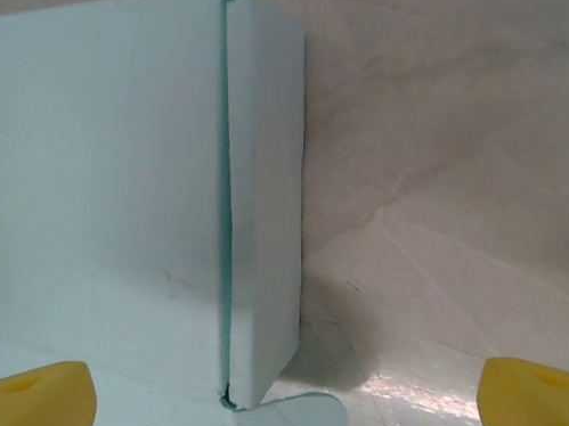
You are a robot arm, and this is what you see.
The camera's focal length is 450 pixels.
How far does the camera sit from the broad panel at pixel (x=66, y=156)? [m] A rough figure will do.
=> About 0.12 m
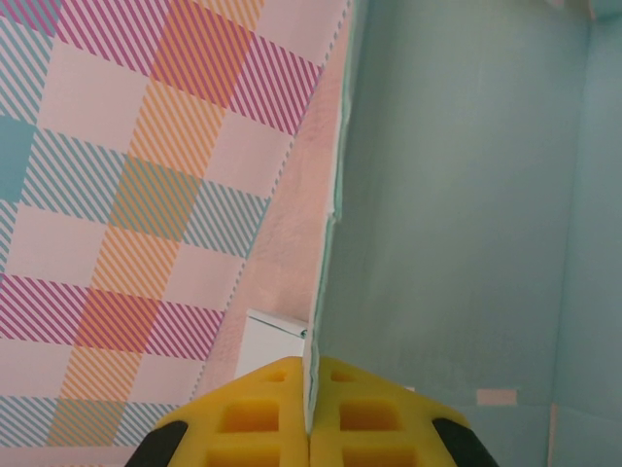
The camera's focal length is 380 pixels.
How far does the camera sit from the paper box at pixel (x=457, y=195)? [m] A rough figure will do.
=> About 0.13 m
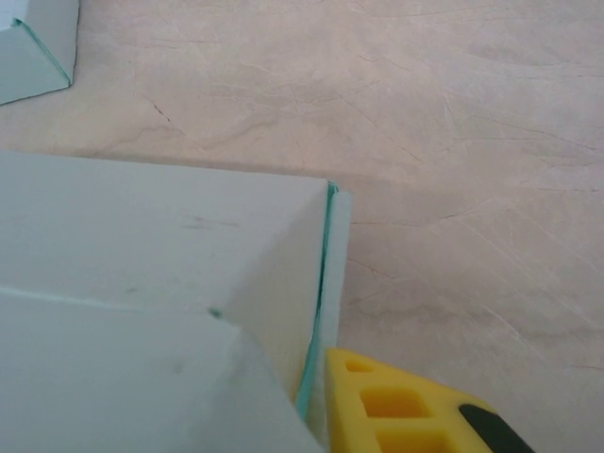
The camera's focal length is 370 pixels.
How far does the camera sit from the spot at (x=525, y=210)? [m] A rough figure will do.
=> About 0.16 m
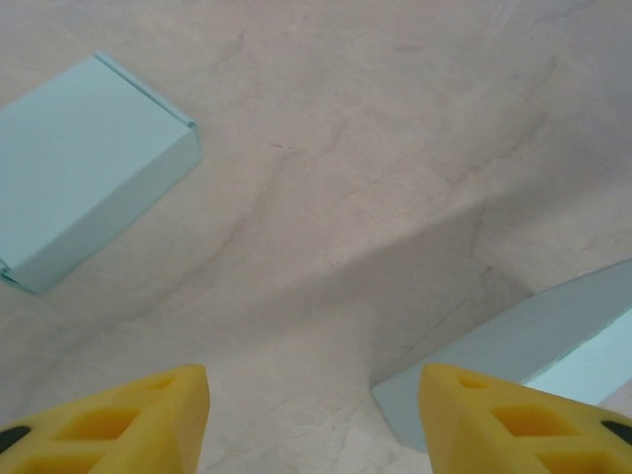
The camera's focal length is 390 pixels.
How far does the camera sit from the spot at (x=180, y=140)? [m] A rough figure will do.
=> About 0.27 m
